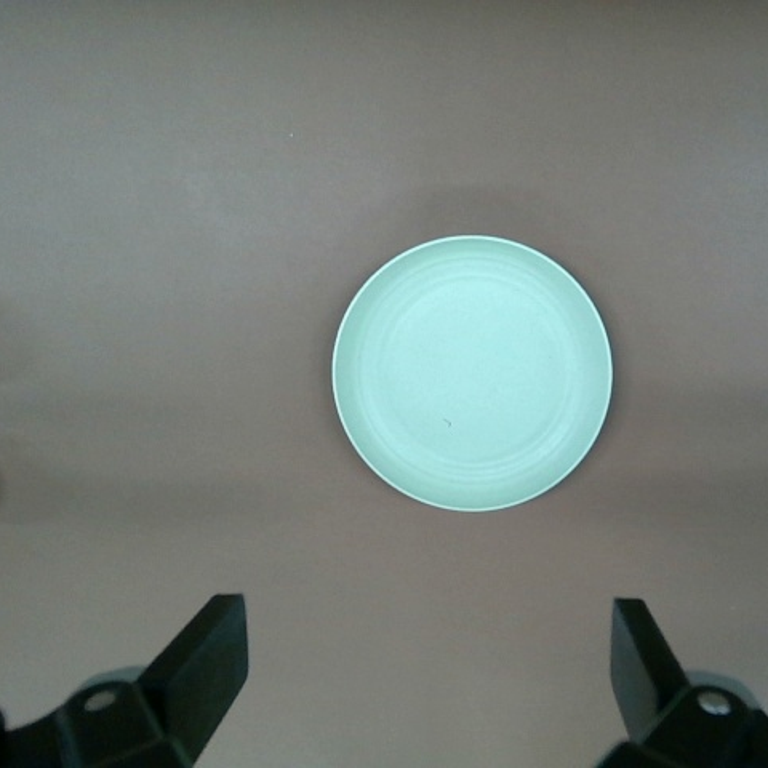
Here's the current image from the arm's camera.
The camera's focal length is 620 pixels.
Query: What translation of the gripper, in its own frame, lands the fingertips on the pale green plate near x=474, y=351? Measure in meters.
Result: 0.013 m to the right, 0.048 m up, 0.359 m forward
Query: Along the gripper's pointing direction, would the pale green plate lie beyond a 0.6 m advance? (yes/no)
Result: No
